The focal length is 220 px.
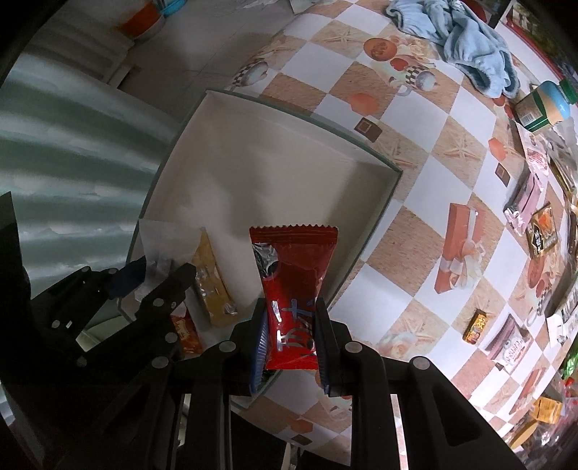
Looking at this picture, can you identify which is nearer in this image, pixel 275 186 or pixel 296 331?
pixel 296 331

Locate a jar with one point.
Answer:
[542, 105]

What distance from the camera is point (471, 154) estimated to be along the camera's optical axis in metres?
0.189

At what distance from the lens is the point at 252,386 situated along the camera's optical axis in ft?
0.209

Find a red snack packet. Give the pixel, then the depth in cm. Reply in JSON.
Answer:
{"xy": [296, 274], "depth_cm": 9.7}

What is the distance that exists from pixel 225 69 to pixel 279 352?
48.38 inches

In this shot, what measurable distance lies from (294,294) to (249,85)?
0.870 feet

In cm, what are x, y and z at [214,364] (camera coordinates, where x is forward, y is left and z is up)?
(6.3, 2.5, -3.9)

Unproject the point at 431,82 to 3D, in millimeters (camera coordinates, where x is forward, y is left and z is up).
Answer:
(190, -187, 218)

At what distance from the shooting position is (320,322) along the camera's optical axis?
0.091m

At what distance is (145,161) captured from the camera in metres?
0.610

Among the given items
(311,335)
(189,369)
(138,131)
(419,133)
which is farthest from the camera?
(138,131)

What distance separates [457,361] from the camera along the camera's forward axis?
204 millimetres

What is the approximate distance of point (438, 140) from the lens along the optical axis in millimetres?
198

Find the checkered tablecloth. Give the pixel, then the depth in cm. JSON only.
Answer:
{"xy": [415, 173], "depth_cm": 20.6}

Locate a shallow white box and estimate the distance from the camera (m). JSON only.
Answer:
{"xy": [260, 159], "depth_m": 0.224}

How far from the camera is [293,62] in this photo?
0.214m

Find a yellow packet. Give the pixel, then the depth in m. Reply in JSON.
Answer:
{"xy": [211, 285], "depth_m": 0.231}

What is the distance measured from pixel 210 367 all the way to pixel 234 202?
0.634 feet

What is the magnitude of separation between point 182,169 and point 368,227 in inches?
8.46

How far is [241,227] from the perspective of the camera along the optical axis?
23.2cm

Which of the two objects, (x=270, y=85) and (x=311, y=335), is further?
(x=270, y=85)
